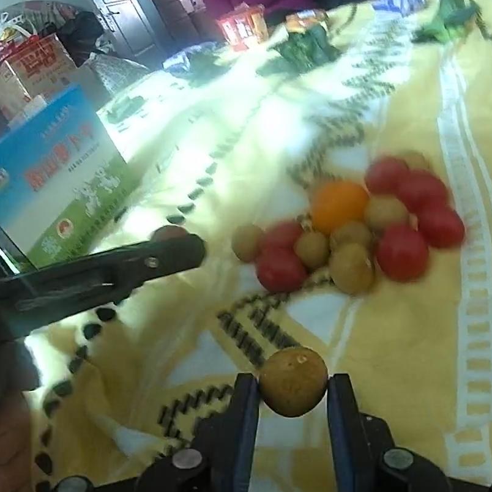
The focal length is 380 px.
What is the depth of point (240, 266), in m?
0.250
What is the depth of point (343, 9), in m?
0.806
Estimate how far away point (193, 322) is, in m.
0.221
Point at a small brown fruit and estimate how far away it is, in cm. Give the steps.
Position in the image: (294, 380)
Edge pixels: (268, 406), (319, 355)
Apparent span = √((319 − 268)² + (406 − 355)²) = 72 px
Real span ≈ 2.3 cm
Distance from the camera = focal length × real span ÷ apparent span = 380 × 2.3 ÷ 72 = 12.1 cm
